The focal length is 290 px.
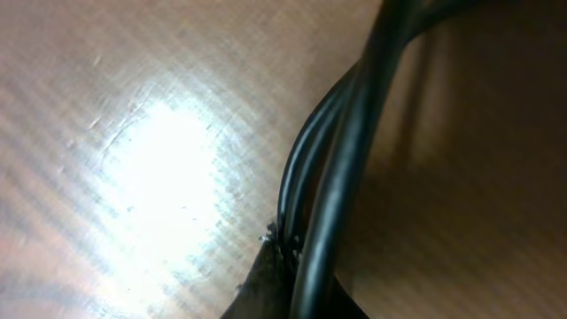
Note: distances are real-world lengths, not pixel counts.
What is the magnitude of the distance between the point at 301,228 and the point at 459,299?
2.37 inches

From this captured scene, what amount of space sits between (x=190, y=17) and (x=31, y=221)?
94 mm

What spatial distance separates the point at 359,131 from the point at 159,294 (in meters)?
0.09

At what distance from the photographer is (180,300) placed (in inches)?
4.22

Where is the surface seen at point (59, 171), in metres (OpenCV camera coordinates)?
(-0.076, 0.005, 0.098)

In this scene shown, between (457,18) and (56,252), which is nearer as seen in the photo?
(457,18)

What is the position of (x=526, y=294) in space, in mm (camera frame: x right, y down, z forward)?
(81, 45, 94)

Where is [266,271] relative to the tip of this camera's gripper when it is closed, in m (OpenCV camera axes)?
(-0.003, -0.007, -0.024)

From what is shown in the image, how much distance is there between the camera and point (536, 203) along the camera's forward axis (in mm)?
87

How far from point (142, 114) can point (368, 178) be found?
74 mm

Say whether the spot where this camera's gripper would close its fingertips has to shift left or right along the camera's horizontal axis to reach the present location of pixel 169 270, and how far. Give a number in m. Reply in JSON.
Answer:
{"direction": "left", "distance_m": 0.040}

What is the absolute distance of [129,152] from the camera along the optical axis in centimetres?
9.4

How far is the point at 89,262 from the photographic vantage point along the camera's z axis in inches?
4.19

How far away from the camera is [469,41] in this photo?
3.05 inches

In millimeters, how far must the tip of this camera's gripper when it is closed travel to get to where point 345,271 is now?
23

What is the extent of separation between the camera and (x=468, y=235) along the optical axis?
9.1cm

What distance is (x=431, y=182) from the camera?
0.288 feet

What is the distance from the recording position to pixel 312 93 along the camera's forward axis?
8.4cm

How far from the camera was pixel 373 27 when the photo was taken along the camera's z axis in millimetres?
77

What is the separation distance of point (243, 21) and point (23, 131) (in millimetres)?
83

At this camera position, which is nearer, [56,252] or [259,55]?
[259,55]

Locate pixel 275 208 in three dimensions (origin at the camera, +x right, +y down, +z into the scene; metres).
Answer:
(-0.002, 0.016, 0.094)

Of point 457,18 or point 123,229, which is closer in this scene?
point 457,18

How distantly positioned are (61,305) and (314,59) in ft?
0.44
